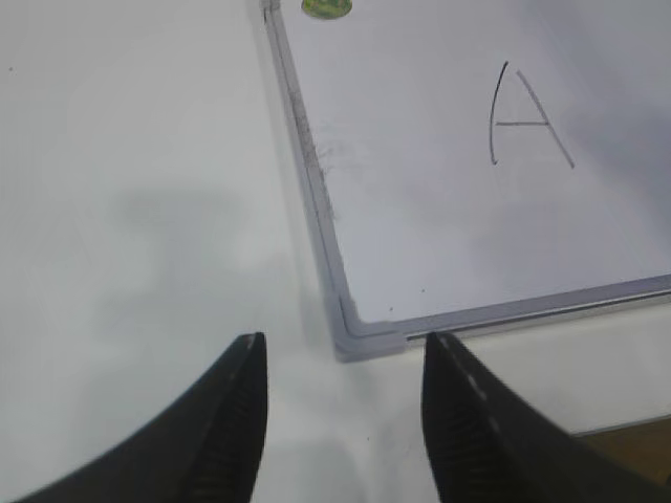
The surface at (390, 68) and the surface at (146, 25) sit about 0.266 metres from each other.
When the surface at (82, 375) and the surface at (390, 68) are compared by camera distance, the farther is the surface at (390, 68).
Measured from the camera, the surface at (392, 35) is 0.535 metres away.
The surface at (650, 331) sits 0.357 metres from the camera.
Going straight from the surface at (392, 35) to the surface at (82, 375) covers 0.421 metres.
The surface at (146, 25) lies at roughly 0.553 metres from the camera.
For the surface at (592, 476) versus the surface at (622, 90), closer to the camera is the surface at (592, 476).
